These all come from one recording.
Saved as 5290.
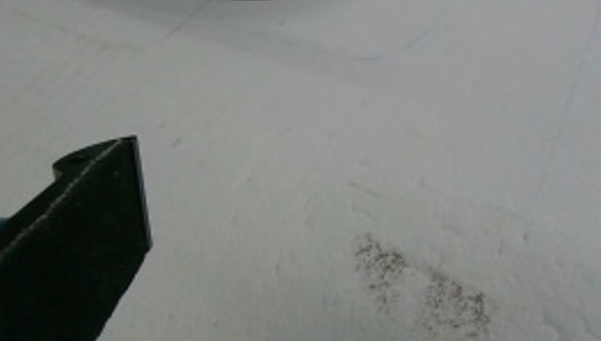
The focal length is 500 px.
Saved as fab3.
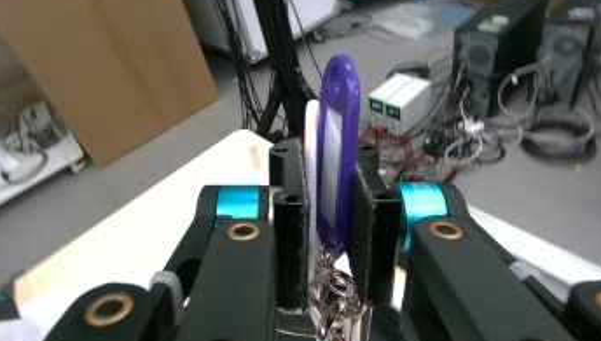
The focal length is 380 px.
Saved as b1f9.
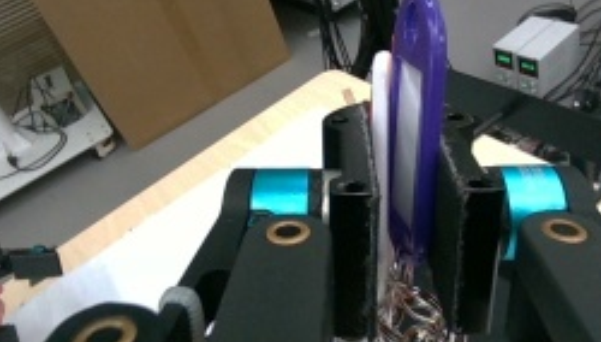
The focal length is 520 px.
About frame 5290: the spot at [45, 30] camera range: 30 centimeters
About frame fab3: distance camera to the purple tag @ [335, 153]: 9 centimeters
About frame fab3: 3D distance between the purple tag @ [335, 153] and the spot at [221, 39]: 231 centimeters
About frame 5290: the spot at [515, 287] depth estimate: 16 centimeters
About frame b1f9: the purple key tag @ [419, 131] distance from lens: 9 centimeters
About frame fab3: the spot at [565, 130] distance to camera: 141 centimeters
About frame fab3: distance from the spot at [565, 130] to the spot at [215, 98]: 160 centimeters
